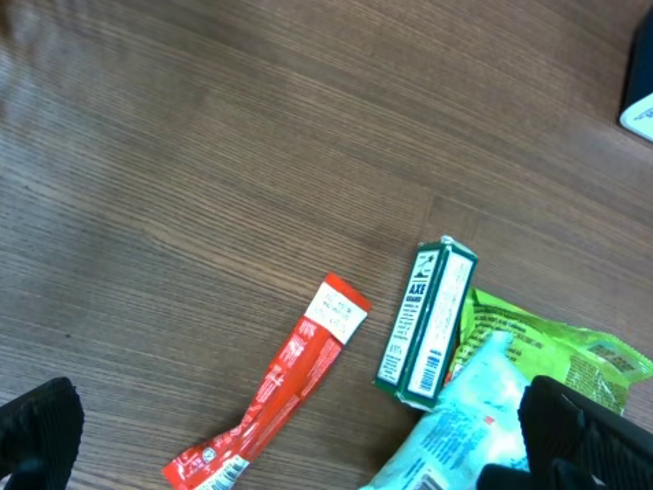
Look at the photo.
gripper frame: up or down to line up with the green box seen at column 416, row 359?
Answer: Down.
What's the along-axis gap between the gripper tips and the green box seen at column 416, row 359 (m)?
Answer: 0.125 m.
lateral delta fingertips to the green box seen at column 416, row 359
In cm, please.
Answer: Right: 6.4 cm.
